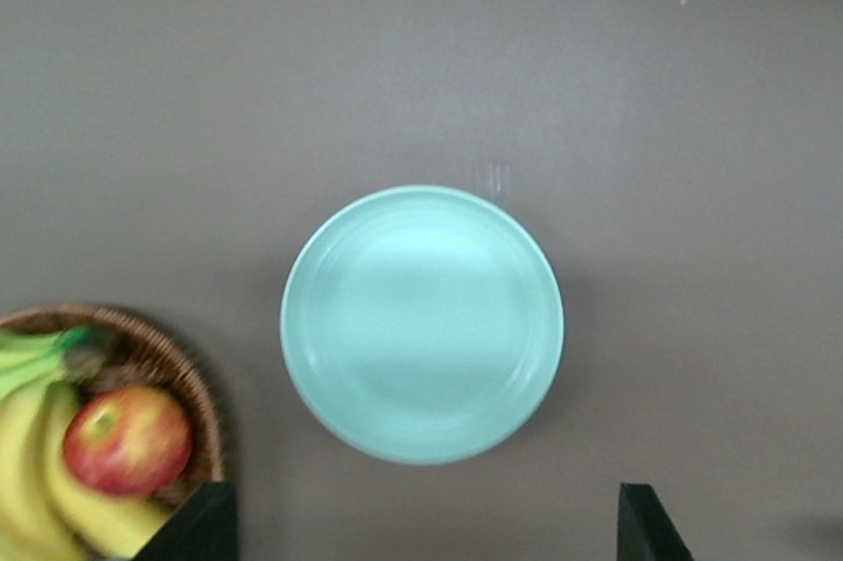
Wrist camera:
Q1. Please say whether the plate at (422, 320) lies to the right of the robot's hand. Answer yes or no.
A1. no

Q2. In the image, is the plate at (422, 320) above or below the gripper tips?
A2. above

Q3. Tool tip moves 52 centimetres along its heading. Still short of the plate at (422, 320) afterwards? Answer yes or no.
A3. no

